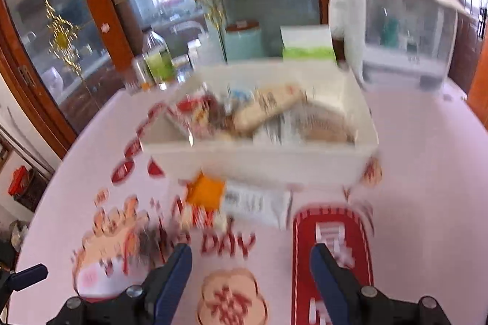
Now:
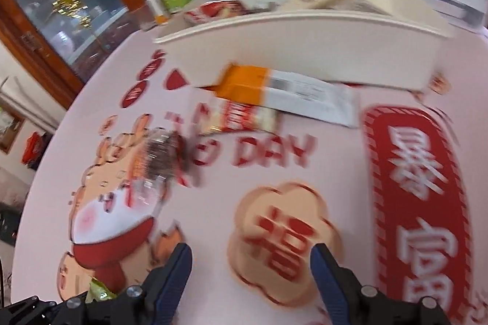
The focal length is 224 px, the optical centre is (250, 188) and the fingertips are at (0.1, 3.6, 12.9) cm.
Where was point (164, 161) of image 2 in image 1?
[151, 248]
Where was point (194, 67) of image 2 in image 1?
[171, 169]
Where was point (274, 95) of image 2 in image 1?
[228, 205]
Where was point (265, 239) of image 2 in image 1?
[219, 305]
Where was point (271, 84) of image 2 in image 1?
[226, 196]
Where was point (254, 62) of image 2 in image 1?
[217, 170]
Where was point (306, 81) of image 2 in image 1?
[253, 193]
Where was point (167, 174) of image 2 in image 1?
[153, 255]
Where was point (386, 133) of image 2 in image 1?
[312, 229]
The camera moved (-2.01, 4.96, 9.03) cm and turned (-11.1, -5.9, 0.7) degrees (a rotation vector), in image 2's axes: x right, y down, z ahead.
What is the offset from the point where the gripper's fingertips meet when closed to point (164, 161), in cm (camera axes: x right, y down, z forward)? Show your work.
Same point in image 1: (151, 248)
Lens distortion: too large to triangulate
Depth ≈ 19.1 cm
Right of the camera ≈ -7.9 cm
Down from the camera ≈ -2.4 cm
Offset = (right, down, depth) − fingertips = (-7.9, -2.4, 19.1) − (0.1, 3.6, 12.9) = (-8.0, -6.0, 6.2) cm
Between the fingers? no
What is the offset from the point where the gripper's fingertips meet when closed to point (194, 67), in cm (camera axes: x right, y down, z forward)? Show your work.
Same point in image 1: (171, 169)
Lens distortion: too large to triangulate
Depth ≈ 22.2 cm
Right of the camera ≈ -6.4 cm
Down from the camera ≈ -13.7 cm
Offset = (right, down, depth) − fingertips = (-6.4, -13.7, 22.2) − (0.1, 3.6, 12.9) = (-6.5, -17.3, 9.3) cm
Between the fingers? no
